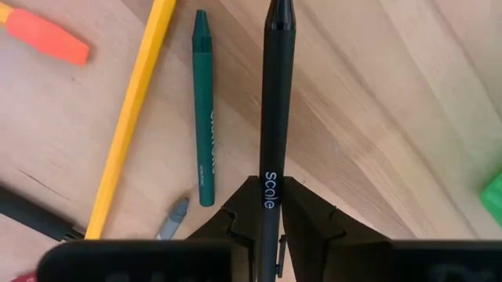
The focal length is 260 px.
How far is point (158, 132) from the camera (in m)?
0.118
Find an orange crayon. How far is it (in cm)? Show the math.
Location: (47, 35)
Opposite edges: (36, 47), (48, 21)
Span in the image = √((48 - 36)² + (47 - 21)²) = 29 px
Actual span ≈ 1.1 cm
Depth = focal length · actual span / span in the image = 260 · 1.1 / 29 = 9.9 cm
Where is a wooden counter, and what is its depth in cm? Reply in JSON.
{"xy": [376, 117], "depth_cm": 11.7}
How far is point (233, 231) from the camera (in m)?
0.061
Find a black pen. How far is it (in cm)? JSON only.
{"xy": [276, 102], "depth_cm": 8.6}
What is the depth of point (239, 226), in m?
0.064
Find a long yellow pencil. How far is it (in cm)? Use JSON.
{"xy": [129, 124], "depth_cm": 10.8}
